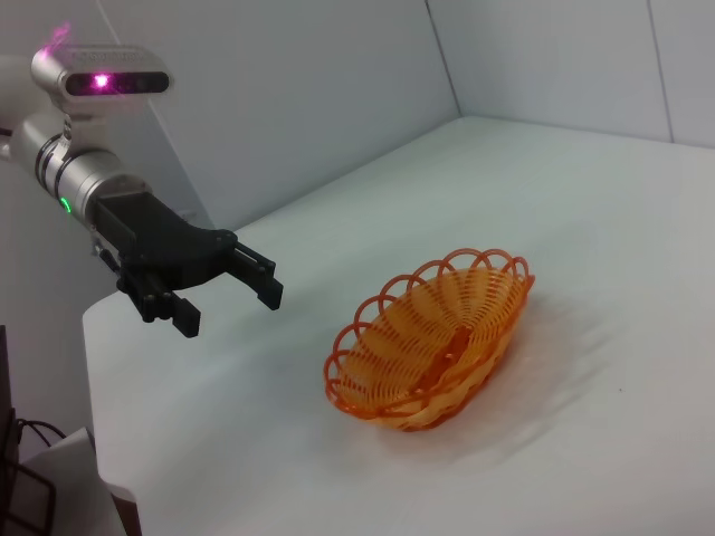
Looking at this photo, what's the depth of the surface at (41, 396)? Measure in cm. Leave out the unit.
117.1

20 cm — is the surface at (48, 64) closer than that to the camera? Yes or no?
no

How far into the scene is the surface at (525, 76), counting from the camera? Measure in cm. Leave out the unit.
83.2

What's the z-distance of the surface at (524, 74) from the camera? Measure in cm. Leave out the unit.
83.3

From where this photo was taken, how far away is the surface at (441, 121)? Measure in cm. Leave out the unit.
103.2

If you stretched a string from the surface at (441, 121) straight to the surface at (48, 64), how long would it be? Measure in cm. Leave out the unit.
67.7

